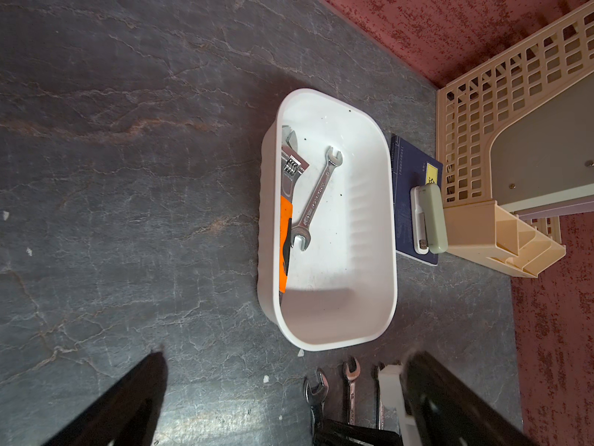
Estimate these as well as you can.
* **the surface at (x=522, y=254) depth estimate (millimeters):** 532
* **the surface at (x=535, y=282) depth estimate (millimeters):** 642
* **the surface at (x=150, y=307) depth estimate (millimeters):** 220
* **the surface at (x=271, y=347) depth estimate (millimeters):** 279
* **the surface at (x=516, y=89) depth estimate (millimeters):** 420
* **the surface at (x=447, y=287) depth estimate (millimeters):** 483
